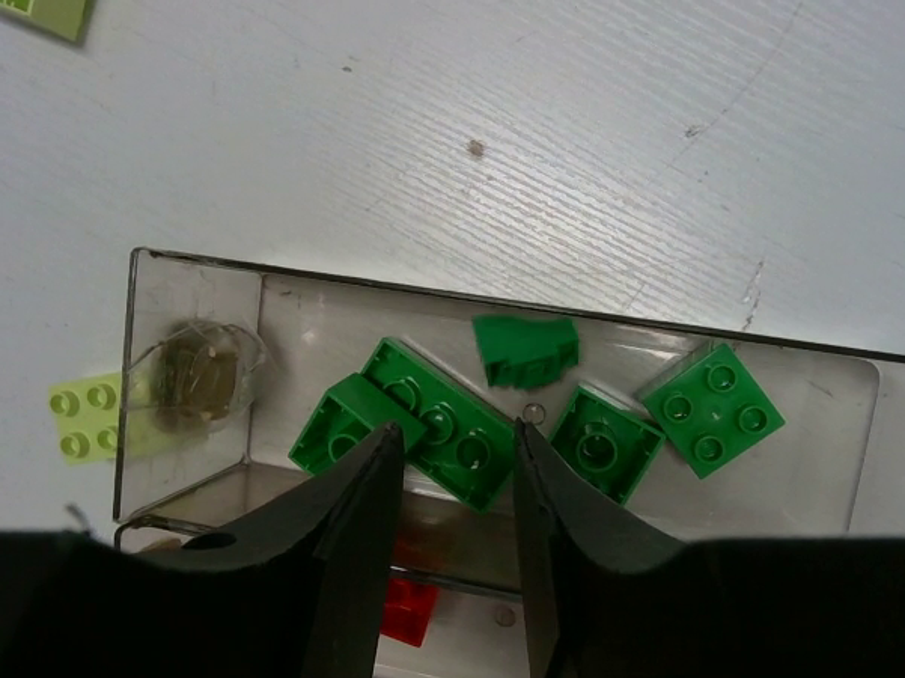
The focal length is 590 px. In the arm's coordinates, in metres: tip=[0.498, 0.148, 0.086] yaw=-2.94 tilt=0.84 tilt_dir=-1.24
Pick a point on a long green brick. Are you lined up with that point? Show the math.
Long green brick: at (438, 415)
Going straight down, the gripper lands at: (486, 410)
Error right in the image ≈ -0.018 m
Error up in the image ≈ -0.002 m
Image right, in the arm's axes = (cos(yaw), sin(yaw)) = (cos(-2.94), sin(-2.94)) = (-0.980, -0.200)
Image up, in the arm's axes = (-sin(yaw), cos(yaw)) = (0.200, -0.980)
Move = error right × image right + error up × image up = -0.018 × (-0.980, -0.200) + (-0.002) × (0.200, -0.980) = (0.017, 0.006) m
New position = tip + move = (0.498, 0.148) + (0.017, 0.006) = (0.515, 0.154) m
Length of the move = √(0.017² + 0.006²) = 0.018 m
Lined up (within 0.02 m)? 0.018 < 0.02, so yes
